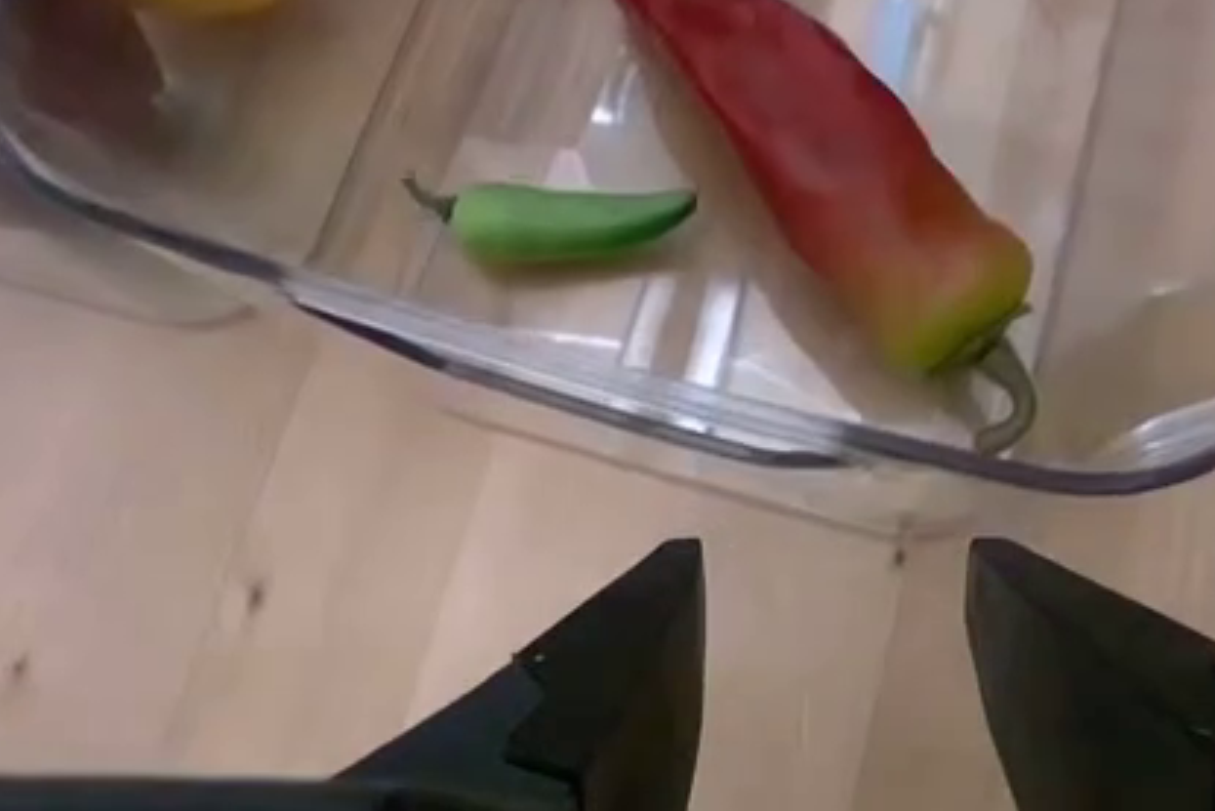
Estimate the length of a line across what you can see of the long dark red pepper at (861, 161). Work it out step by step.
Physical size ≈ 3.5 cm
Edge pixels: (782, 229), (911, 119)
Size in pixels = √((911 − 782)² + (229 − 119)²) = 170 px
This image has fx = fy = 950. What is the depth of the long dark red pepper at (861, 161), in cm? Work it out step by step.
Depth = focal length × physical size / size in pixels = 950 × 3.5 / 170 = 19.6 cm
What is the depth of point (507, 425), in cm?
21.3
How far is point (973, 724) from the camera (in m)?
0.196
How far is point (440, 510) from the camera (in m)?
0.209
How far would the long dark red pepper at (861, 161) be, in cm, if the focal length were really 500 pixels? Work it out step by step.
Depth = focal length × physical size / size in pixels = 500 × 3.5 / 170 = 10.3 cm
